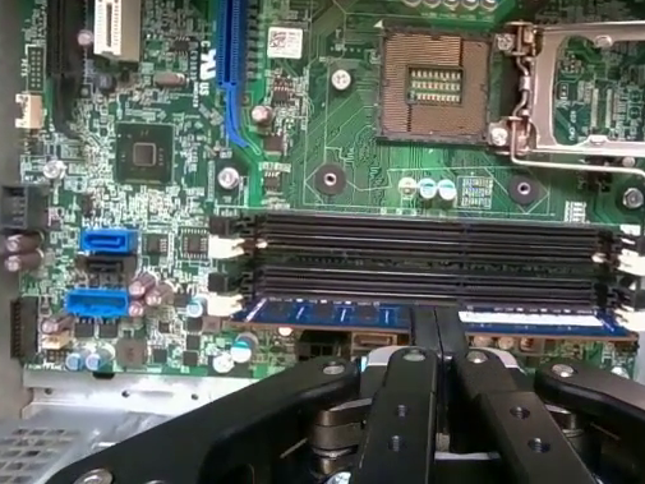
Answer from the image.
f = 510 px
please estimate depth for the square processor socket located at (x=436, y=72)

0.193 m

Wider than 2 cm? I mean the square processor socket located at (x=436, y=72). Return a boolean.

true

